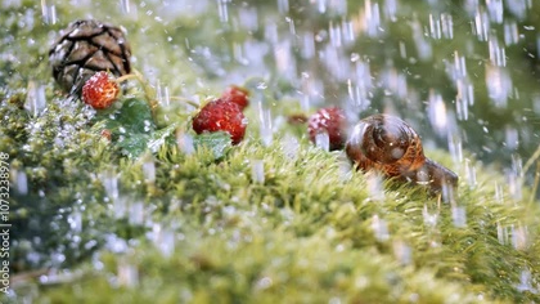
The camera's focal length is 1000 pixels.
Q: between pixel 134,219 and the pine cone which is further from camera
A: pine cone
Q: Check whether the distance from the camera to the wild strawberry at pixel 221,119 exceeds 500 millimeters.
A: Nope
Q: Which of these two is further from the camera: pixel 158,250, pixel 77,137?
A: pixel 77,137
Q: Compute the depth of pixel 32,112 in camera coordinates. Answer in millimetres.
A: 300
